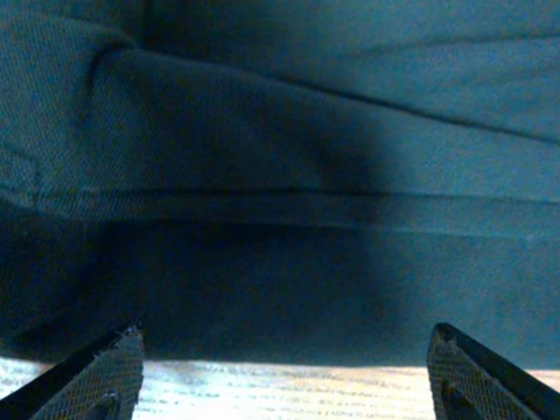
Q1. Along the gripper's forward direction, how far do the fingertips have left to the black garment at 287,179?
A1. 44 mm from the fingertips.

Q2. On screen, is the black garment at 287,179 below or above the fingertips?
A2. In the picture, the black garment at 287,179 is above the fingertips.

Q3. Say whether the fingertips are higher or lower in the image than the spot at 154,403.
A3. The fingertips are higher in the image.

